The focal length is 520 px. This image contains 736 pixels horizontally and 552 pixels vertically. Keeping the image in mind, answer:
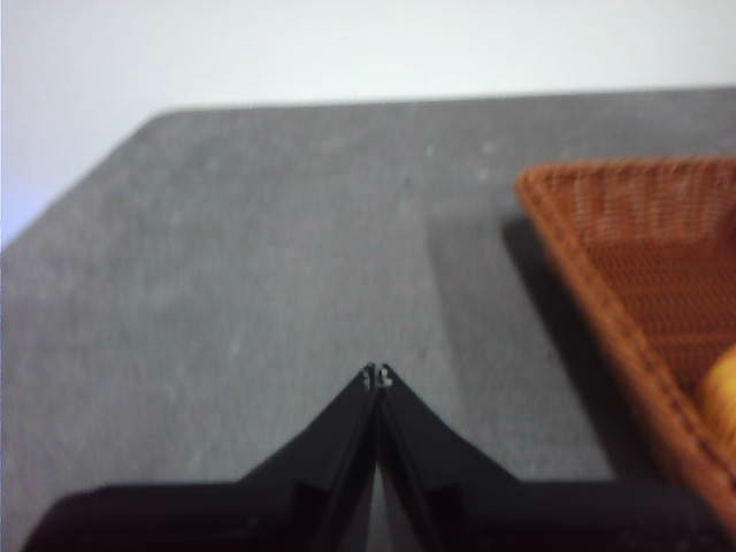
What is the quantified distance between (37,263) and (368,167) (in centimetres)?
30.7

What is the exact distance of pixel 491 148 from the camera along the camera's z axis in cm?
57.1

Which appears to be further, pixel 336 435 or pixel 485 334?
pixel 485 334

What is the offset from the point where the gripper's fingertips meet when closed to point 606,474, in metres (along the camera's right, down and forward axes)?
(0.107, 0.065, 0.111)

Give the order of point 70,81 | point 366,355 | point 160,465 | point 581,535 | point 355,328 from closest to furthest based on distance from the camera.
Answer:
1. point 581,535
2. point 160,465
3. point 366,355
4. point 355,328
5. point 70,81

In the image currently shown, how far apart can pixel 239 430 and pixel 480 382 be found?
0.434 ft

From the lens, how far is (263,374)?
0.30 m

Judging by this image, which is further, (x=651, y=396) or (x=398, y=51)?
(x=398, y=51)

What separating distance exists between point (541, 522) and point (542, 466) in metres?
0.21

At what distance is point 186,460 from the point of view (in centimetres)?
25.7

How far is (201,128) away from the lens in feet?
2.18

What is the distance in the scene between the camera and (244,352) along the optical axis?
0.32m

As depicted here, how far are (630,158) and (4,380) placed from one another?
0.56 meters

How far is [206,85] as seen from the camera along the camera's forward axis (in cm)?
72.0

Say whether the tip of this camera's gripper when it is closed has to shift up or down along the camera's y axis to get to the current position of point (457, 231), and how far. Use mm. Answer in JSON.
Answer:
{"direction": "up", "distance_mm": 64}

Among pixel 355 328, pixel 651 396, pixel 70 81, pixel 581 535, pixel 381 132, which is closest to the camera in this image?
pixel 581 535

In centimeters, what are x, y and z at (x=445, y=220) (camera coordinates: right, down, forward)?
(5.9, -4.8, 44.6)

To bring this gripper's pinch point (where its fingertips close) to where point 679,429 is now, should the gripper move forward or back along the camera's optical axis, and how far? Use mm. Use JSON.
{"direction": "forward", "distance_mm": 58}

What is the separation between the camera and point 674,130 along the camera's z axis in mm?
596

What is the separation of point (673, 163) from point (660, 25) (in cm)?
43.8

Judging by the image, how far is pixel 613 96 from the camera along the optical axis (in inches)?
28.03

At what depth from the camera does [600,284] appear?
0.841 ft

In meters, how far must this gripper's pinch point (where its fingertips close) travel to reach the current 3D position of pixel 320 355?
0.18

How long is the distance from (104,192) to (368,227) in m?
0.27

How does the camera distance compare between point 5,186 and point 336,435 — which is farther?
point 5,186

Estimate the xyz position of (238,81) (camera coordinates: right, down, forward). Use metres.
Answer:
(-0.190, -0.270, 0.722)

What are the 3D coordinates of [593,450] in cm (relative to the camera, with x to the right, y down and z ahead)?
(10.5, 8.4, 25.4)
